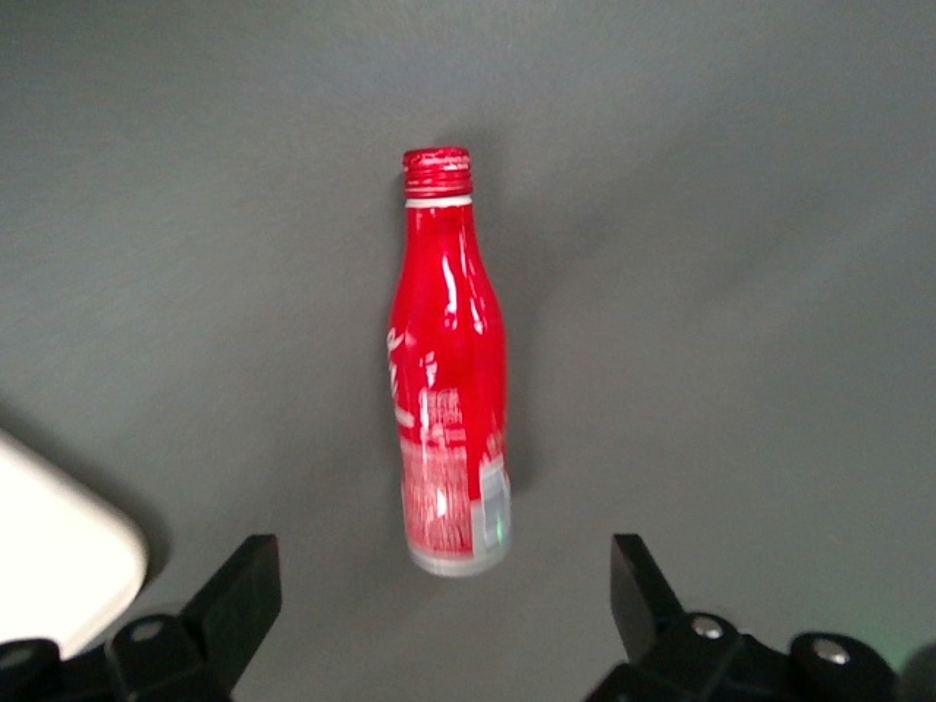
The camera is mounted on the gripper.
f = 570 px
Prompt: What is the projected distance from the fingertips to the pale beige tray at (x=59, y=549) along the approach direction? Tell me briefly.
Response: 10.0 cm ahead.

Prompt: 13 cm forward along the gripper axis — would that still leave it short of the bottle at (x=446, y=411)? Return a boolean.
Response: False

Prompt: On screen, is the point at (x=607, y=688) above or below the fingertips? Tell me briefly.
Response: In the image, the point at (x=607, y=688) is below the fingertips.

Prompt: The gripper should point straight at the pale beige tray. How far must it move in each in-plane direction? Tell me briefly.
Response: Move the gripper 18.5 cm left and 5.2 cm down.

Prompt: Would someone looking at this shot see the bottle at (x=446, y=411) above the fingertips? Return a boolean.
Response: True.

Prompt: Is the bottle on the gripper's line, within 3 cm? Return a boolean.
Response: True

